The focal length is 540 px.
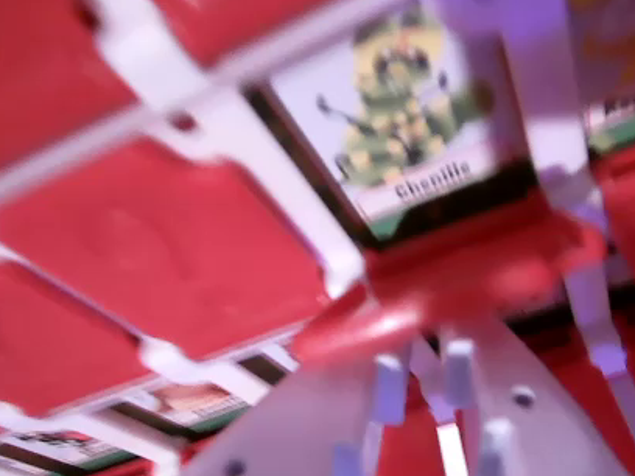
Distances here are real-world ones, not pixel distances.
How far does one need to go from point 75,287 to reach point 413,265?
42mm

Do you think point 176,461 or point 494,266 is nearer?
point 494,266

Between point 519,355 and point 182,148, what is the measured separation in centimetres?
4.5

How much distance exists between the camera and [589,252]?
0.208ft

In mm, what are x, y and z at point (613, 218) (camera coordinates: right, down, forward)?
(35, -2, 61)

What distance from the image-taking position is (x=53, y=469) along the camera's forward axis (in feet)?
0.433

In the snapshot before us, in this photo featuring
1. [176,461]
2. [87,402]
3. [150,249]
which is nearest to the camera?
[150,249]

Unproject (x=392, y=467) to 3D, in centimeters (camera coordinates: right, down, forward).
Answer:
(1.4, 4.3, 9.7)

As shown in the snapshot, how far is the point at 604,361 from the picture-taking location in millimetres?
91

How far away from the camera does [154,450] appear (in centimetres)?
11.7

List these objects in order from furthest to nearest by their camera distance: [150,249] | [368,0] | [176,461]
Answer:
[176,461], [150,249], [368,0]

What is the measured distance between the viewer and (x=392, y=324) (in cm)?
6.6

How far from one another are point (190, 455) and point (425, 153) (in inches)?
3.54

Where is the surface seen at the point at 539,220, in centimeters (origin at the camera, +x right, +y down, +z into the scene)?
(2.8, -0.2, 6.6)

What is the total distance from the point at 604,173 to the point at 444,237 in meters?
0.021

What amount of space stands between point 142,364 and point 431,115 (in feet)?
0.188

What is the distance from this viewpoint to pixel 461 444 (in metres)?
0.116

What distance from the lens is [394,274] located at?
7.1cm

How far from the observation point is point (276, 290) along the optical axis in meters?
0.074

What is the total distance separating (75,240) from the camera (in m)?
0.065

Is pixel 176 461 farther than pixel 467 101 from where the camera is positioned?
Yes

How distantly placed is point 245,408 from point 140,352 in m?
0.040
